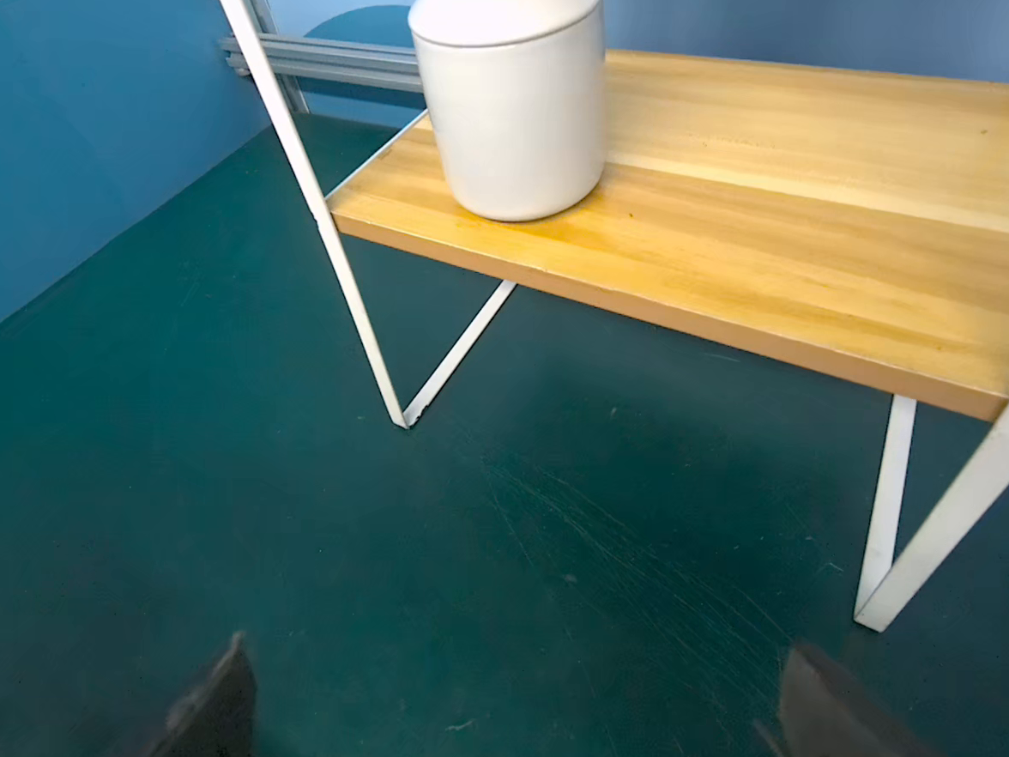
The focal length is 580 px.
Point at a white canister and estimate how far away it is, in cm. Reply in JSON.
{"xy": [510, 15], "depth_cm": 21.2}
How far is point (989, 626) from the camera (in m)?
0.284
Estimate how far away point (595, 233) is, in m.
0.263
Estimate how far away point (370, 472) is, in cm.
38.9
